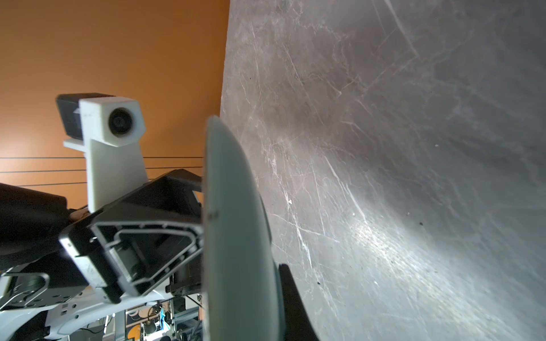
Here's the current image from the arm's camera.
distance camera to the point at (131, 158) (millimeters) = 173
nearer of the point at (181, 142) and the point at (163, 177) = point at (163, 177)
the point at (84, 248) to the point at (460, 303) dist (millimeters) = 257
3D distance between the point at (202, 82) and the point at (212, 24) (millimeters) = 145
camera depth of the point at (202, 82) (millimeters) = 566
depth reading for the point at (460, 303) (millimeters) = 128
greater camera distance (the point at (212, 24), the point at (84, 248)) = point at (212, 24)
